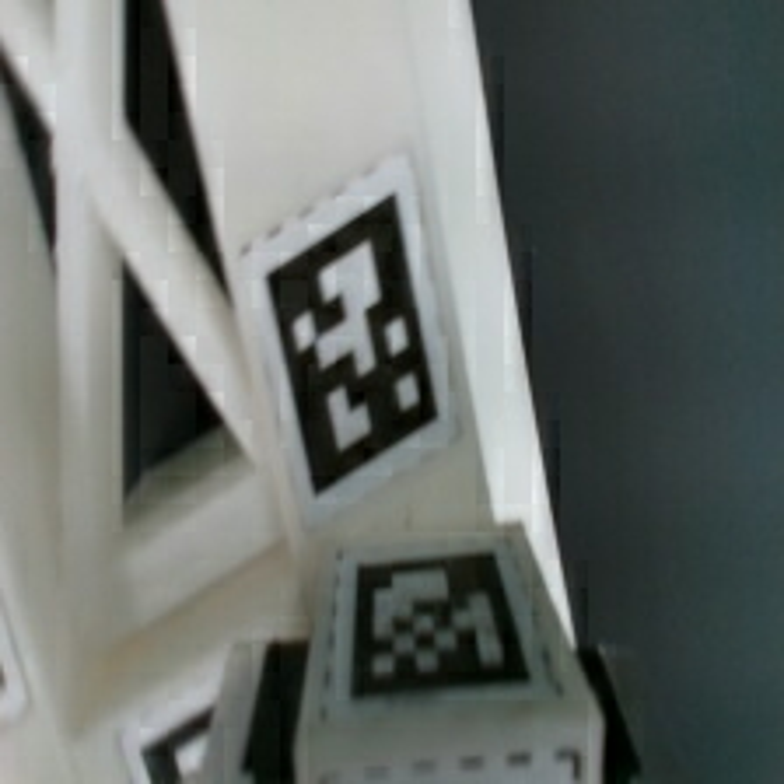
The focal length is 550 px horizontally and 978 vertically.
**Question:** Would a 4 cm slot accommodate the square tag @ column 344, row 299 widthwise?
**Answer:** yep

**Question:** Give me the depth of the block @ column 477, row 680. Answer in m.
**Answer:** about 0.062 m

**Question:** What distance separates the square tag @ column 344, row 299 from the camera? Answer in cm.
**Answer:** about 8.2 cm

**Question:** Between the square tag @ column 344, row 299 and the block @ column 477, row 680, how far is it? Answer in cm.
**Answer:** about 3.7 cm

